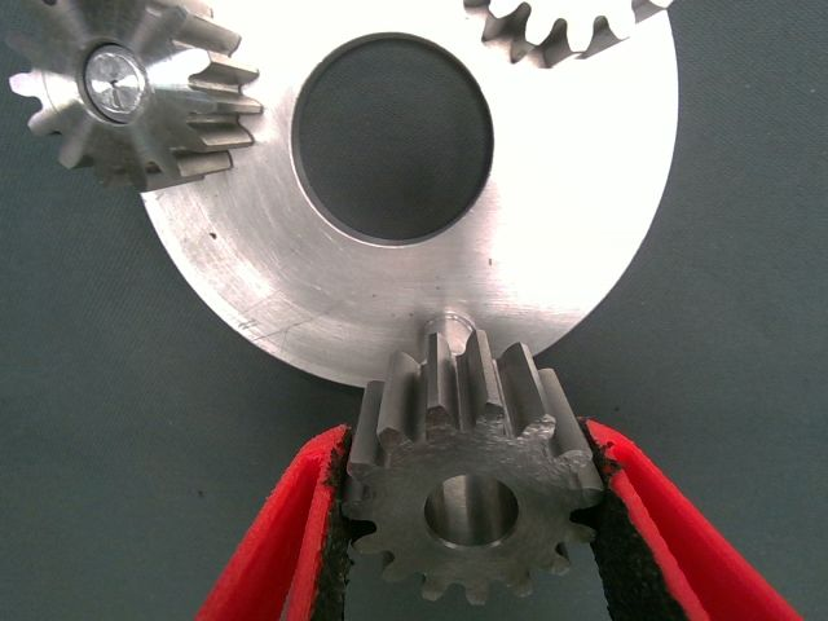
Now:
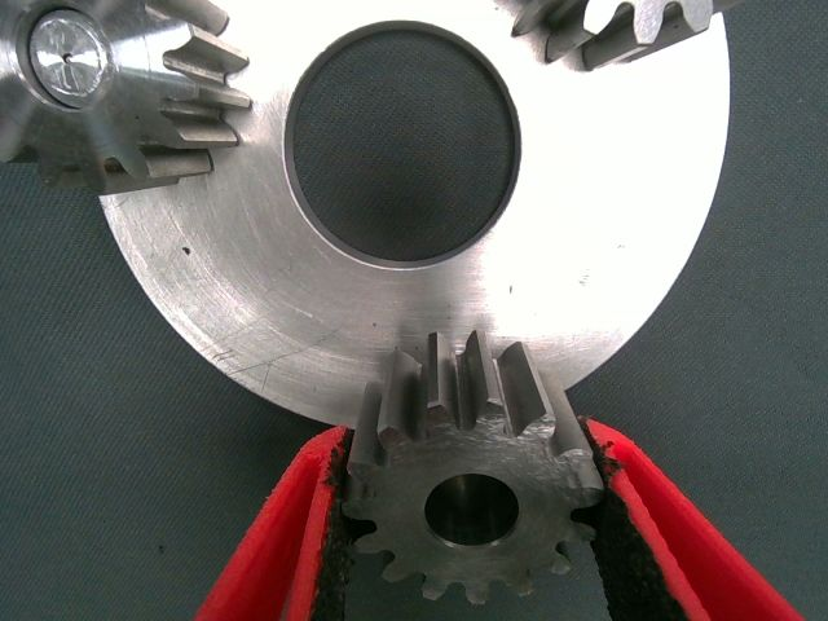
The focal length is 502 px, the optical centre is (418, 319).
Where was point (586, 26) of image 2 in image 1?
[529, 38]
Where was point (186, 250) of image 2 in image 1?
[213, 235]
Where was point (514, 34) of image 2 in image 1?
[483, 39]
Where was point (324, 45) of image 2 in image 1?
[321, 57]
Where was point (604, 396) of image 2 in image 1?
[580, 356]
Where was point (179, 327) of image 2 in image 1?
[209, 301]
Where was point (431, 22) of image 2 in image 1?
[412, 33]
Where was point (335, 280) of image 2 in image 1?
[339, 257]
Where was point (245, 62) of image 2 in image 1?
[255, 75]
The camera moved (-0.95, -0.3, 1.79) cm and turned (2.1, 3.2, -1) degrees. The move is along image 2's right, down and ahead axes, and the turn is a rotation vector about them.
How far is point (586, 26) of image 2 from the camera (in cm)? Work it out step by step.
Match in image 1: (529, 38)
Lens distortion: small
With the camera's turn undone = (529, 38) rotated by (-2.1, -3.2, 1) degrees = (503, 66)
Parallax in x = 503 - 586 = -83 px
Pixels from centre = 503 - 418 = 85 px
Depth = (focal length · move right - pixels from centre · move ahead) / parallax = (502 · (-0.95) - 85 · 1.79) / (-83) = (-476.9 - 152.15) / (-83) = -629.05 / (-83) = 7.6 cm
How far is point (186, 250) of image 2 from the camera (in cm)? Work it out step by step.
Match in image 1: (213, 235)
Lens distortion: small
With the camera's turn undone = (213, 235) rotated by (-2.1, -3.2, 1) degrees = (182, 248)
Parallax in x = 182 - 186 = -4 px, too small to triangulate
Estimated depth ≈ 11.3 cm
